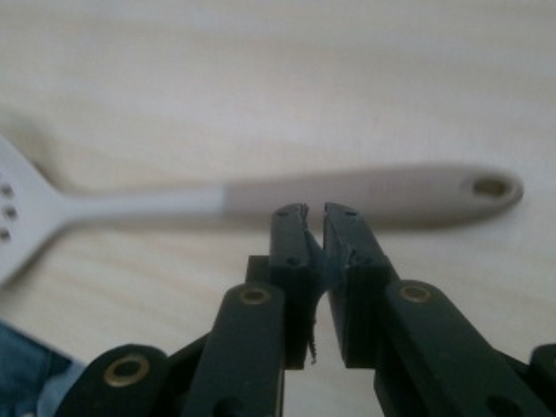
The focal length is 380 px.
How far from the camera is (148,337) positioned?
0.192 meters

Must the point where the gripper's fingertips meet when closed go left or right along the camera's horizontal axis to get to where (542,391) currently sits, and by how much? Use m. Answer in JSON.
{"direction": "right", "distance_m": 0.030}

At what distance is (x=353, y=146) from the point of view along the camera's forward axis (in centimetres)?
17.6

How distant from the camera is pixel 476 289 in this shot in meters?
0.156

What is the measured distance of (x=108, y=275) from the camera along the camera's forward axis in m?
0.203

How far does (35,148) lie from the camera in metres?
0.226

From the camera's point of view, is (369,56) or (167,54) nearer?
(369,56)

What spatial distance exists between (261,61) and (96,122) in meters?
0.102

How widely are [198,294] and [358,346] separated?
0.126 m

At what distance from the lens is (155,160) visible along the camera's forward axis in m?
0.203

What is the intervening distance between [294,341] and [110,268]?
0.519 feet

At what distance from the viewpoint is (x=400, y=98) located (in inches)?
6.80

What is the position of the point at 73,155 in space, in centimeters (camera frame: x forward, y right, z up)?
(21.8, -11.8, 3.1)

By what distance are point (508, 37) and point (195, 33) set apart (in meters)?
0.153

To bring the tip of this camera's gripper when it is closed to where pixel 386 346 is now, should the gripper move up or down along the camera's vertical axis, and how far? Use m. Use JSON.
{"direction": "down", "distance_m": 0.019}

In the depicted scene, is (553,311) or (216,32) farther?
(216,32)

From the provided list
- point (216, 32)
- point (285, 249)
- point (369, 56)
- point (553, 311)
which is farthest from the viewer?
point (216, 32)

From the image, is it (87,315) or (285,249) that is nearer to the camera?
(285,249)

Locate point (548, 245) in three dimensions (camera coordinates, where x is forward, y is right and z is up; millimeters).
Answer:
(151, 109, -15)

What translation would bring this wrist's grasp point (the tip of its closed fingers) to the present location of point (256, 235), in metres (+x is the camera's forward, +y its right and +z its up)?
(0.072, -0.020, -0.007)

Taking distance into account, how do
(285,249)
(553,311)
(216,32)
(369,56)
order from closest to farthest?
(285,249) < (553,311) < (369,56) < (216,32)

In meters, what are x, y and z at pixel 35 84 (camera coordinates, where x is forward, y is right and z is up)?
(0.232, -0.150, 0.077)

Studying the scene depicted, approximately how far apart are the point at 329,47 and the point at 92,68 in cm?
13.9

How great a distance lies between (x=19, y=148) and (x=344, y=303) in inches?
9.34

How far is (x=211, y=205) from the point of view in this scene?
0.615ft

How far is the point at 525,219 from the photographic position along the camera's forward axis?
15.4 cm

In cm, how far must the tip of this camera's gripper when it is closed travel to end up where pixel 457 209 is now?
7.7
